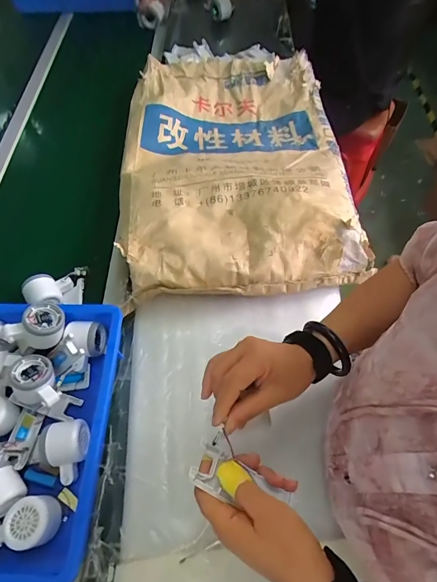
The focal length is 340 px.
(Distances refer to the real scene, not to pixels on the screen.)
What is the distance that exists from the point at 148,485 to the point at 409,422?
0.387 m

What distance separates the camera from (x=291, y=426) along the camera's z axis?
577 millimetres

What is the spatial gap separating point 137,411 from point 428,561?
419 mm

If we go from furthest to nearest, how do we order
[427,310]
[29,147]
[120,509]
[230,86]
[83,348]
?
[29,147] → [230,86] → [83,348] → [120,509] → [427,310]

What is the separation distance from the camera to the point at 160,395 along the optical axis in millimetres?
567

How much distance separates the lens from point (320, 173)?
0.688m

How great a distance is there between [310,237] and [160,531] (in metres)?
0.503

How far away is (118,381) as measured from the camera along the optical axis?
57.6cm

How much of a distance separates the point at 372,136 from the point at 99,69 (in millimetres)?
1173

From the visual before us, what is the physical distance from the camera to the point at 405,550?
0.829 feet

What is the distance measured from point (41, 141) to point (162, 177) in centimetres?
98.8

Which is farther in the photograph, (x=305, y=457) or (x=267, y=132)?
(x=267, y=132)

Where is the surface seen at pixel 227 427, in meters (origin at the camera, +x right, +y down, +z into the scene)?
(0.008, 0.128, 0.320)

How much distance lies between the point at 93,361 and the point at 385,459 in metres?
0.456

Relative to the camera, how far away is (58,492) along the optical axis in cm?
49.0

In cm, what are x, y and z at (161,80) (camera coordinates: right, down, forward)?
(-14.8, -54.8, 89.0)

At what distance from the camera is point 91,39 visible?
1379 millimetres

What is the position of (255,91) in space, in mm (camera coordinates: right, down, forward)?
(98, -525, 903)

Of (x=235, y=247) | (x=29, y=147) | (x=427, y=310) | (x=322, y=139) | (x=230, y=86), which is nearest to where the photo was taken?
(x=427, y=310)

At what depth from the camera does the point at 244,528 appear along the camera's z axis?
0.883ft

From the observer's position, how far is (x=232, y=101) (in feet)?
2.982

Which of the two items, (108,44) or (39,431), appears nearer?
(39,431)

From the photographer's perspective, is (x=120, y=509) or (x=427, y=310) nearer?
(x=427, y=310)
